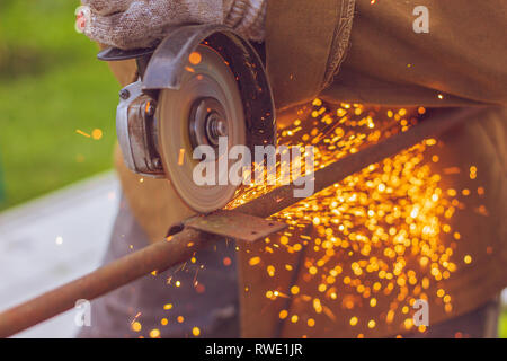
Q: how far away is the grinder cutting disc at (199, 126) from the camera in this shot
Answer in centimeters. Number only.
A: 79
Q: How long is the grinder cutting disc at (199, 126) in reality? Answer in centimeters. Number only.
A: 12
